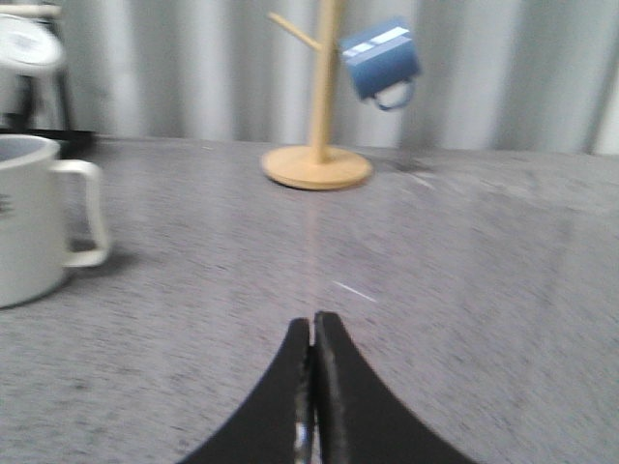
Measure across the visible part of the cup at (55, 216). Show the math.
Actual size ≈ 9.8 cm
Edges: (55, 142), (55, 287)
Size in pixels = 287 − 142 = 145 px
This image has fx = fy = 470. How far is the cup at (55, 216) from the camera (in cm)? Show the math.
Distance from the camera = focal length × actual size ÷ size in pixels = 470 × 9.8 ÷ 145 = 31.8 cm
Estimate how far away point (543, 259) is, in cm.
37.9
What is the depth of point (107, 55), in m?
0.645
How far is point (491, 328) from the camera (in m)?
0.296
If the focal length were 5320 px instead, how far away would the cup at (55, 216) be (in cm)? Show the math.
Distance from the camera = focal length × actual size ÷ size in pixels = 5320 × 9.8 ÷ 145 = 359.6 cm
